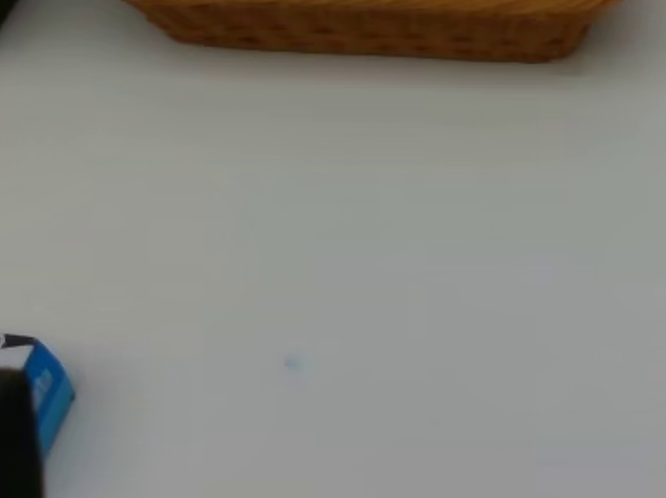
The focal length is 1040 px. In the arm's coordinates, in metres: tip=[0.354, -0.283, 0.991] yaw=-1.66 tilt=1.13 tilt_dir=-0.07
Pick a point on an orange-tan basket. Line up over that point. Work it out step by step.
Orange-tan basket: at (364, 18)
Spot straight below the gripper: below the picture
Error right in the picture ≈ -0.043 m
Error up in the picture ≈ 0.348 m
Picture right, in the arm's axes = (cos(yaw), sin(yaw)) = (cos(-1.66), sin(-1.66)) = (-0.089, -0.996)
Picture up, in the arm's axes = (-sin(yaw), cos(yaw)) = (0.996, -0.089)
Move = error right · picture right + error up · picture up = -0.043 · (-0.089, -0.996) + 0.348 · (0.996, -0.089) = (0.350, 0.012) m
Goal = tip + move = (0.354, -0.283) + (0.350, 0.012) = (0.704, -0.271) m
Distance to move = √(0.350² + 0.012²) = 0.350 m
Lined up to begin with (within 0.02 m)? 0.350 ≥ 0.02, so no
